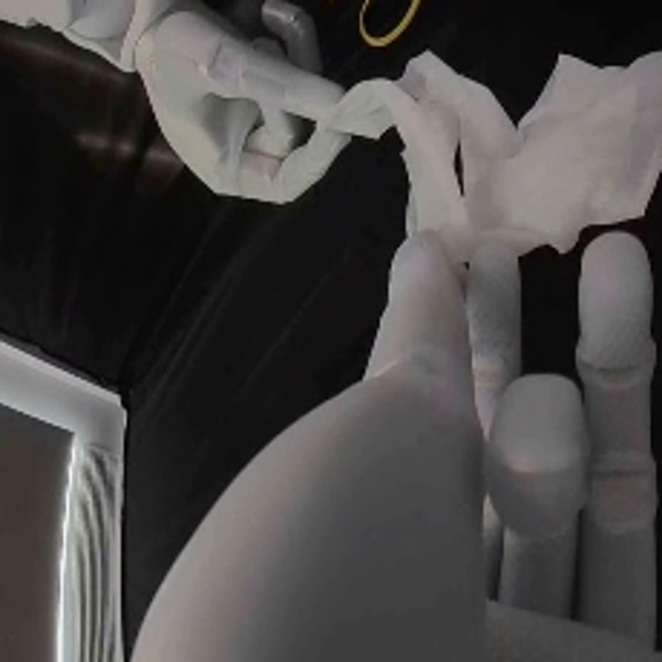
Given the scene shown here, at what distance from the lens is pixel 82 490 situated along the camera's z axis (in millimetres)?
1090

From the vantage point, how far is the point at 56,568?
91.3 cm

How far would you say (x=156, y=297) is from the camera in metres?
1.201

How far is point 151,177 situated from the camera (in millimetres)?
1004

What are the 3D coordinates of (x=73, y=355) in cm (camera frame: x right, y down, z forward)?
(-93.3, 4.7, 124.9)

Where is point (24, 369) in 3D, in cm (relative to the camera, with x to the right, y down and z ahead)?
(-106.5, 7.5, 112.3)

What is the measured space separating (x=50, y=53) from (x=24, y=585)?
44.42 inches

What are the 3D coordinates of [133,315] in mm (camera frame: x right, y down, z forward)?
(-654, -54, 1215)

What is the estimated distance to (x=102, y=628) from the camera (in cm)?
91.7

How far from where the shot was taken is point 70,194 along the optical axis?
956mm

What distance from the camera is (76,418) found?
3.918 ft

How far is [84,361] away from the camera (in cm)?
127.5

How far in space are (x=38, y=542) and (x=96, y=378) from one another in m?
0.539

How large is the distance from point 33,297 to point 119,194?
1.453ft

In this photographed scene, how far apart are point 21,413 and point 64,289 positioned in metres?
0.358

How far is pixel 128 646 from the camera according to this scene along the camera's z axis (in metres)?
0.943
